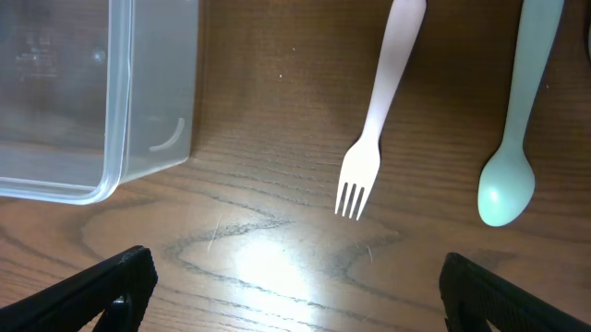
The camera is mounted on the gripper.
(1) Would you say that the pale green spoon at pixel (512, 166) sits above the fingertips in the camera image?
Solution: Yes.
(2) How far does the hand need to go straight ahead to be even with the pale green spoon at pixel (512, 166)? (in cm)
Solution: Around 10.9 cm to go.
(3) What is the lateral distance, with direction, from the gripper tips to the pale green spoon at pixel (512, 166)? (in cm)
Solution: Best guess: 14.6 cm right.
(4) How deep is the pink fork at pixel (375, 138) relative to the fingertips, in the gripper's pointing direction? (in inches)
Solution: It's 5.1 in.
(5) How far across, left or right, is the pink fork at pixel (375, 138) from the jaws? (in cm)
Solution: It comes to 5.8 cm right.
